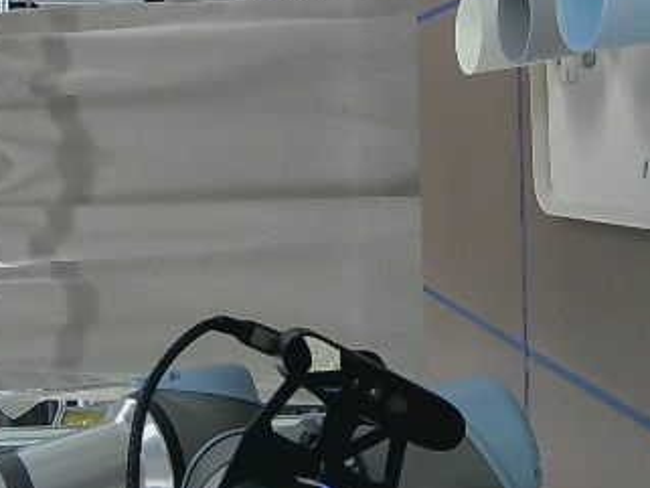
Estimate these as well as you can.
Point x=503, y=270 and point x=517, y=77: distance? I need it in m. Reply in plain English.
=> Measured in 3D, the distance from point x=503, y=270 to point x=517, y=77 is 0.221 meters.
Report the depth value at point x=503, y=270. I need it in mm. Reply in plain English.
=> Point x=503, y=270 appears at a camera distance of 1099 millimeters.
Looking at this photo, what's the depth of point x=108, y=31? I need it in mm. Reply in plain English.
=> The distance between the lens and point x=108, y=31 is 1873 millimeters.
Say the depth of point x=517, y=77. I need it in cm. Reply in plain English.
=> In camera coordinates, point x=517, y=77 has a depth of 101.9 centimeters.
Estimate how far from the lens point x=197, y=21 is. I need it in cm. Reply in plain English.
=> In camera coordinates, point x=197, y=21 has a depth of 190.4 centimeters.
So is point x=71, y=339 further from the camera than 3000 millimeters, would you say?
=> No.
